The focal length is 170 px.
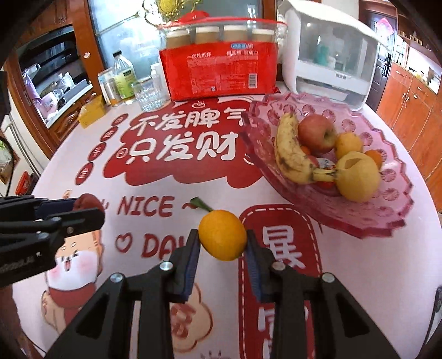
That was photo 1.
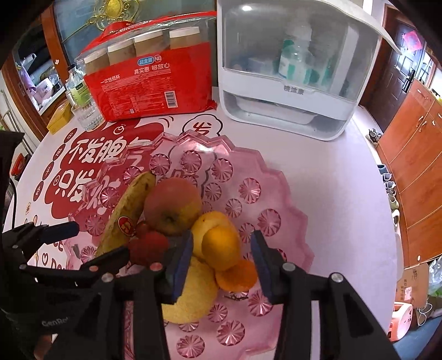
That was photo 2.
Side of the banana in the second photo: left.
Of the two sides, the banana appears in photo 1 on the right.
